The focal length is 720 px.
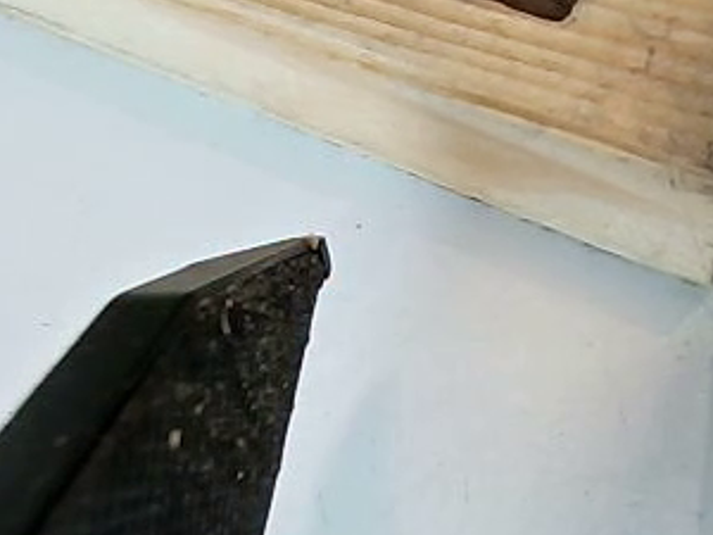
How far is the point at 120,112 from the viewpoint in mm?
168

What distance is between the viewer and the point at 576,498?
0.11m

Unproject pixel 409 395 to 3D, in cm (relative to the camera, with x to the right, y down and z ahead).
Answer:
(0.9, 2.1, 12.1)

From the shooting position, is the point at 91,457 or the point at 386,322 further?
the point at 386,322

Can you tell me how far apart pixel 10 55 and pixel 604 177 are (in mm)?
145

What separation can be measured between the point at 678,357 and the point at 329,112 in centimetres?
7.8

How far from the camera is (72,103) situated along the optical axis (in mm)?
173

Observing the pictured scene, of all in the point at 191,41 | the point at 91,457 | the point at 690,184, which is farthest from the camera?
the point at 191,41

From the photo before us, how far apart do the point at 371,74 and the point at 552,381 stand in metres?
0.06

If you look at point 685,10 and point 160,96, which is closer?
point 685,10

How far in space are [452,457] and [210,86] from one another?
9.3 centimetres

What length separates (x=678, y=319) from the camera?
11.4cm

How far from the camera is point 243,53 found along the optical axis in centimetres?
14.1

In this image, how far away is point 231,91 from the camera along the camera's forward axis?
15.7 centimetres

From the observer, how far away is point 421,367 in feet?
0.40

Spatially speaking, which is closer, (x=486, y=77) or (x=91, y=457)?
(x=91, y=457)

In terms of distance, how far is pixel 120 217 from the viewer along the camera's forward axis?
0.15 m

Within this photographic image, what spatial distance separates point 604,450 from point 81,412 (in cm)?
7.6

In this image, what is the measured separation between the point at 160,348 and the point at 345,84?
72mm

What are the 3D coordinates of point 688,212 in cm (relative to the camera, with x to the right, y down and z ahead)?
(5.0, -0.8, 10.1)

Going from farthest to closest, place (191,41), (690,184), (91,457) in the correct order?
(191,41)
(690,184)
(91,457)

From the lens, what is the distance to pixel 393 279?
131 mm

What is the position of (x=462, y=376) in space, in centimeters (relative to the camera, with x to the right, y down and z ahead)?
(1.7, 1.8, 12.0)
